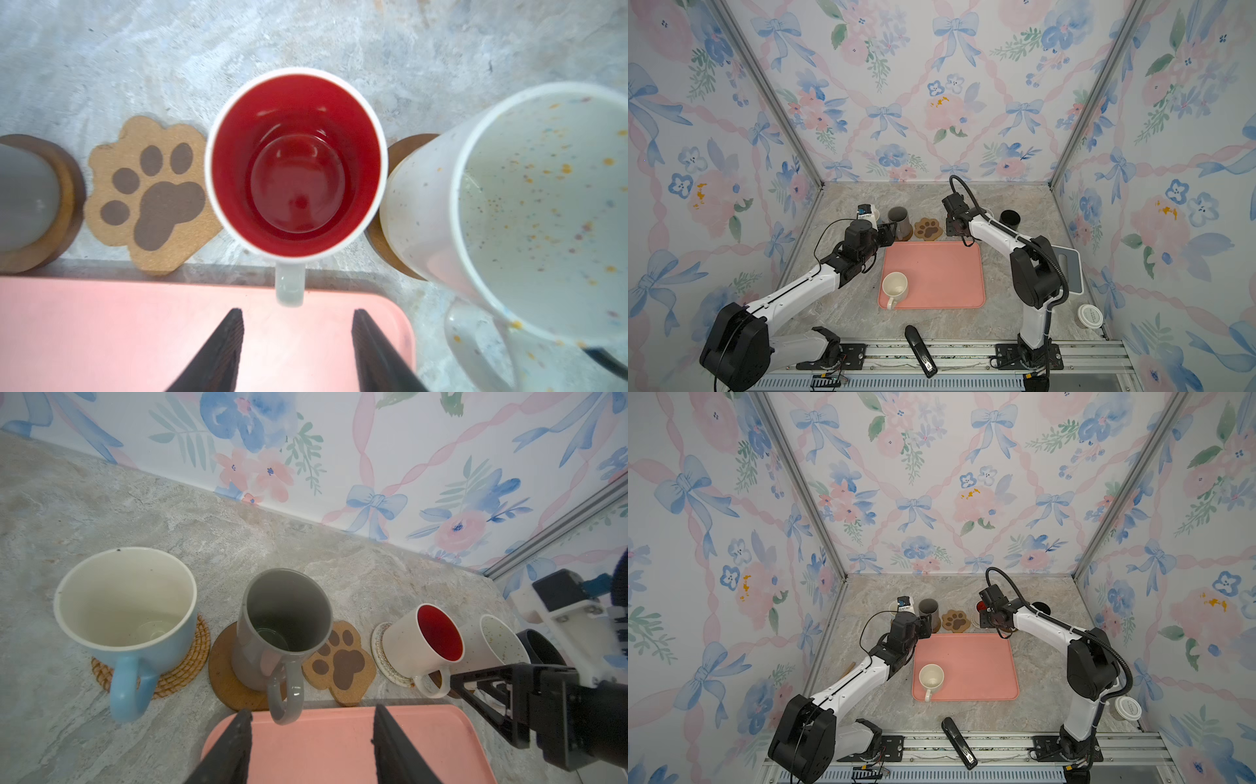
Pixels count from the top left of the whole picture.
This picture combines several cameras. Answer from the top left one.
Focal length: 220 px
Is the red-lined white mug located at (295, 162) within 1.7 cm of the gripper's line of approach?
No.
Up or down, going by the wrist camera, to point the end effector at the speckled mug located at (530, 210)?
Up.
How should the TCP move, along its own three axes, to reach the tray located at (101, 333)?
Left 15.9 cm, down 8.9 cm, forward 5.5 cm.
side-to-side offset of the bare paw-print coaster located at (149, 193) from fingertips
Left 12.1 cm.
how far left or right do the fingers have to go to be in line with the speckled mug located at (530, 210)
Right 14.3 cm.
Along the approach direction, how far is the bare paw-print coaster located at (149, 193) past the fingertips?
About 10.6 cm.
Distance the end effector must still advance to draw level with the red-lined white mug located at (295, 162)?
About 10.7 cm.
